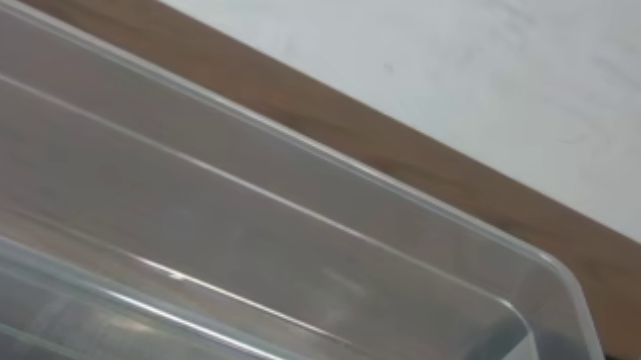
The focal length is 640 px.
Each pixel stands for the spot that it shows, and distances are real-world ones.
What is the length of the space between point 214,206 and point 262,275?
1.75 inches

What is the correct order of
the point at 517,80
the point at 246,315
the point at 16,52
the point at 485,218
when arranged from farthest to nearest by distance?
the point at 517,80
the point at 485,218
the point at 246,315
the point at 16,52

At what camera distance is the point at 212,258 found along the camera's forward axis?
33.5cm

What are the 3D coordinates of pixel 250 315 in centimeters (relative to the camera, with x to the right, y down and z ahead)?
(-3.5, 7.0, 33.5)

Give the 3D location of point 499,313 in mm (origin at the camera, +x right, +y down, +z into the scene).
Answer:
(92, 69, 318)

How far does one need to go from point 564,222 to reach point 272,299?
362 mm

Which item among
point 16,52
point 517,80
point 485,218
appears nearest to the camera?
point 16,52

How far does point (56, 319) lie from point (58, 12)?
0.37m

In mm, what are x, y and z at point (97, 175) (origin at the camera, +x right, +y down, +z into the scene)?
(-102, -2, 319)

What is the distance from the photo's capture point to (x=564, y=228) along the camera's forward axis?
22.96 inches

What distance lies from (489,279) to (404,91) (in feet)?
1.04

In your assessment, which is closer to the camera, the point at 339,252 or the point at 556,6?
the point at 339,252

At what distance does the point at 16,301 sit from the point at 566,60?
1.635 feet

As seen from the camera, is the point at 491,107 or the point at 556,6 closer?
the point at 556,6

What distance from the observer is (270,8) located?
58.8cm

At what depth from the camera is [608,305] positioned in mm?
497

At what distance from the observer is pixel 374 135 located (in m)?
0.57

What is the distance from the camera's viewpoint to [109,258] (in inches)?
12.95

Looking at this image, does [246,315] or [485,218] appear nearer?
[246,315]

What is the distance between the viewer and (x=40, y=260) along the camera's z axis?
0.18 meters

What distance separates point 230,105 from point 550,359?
0.18 m

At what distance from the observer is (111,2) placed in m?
0.56

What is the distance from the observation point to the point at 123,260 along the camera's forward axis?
0.33 m
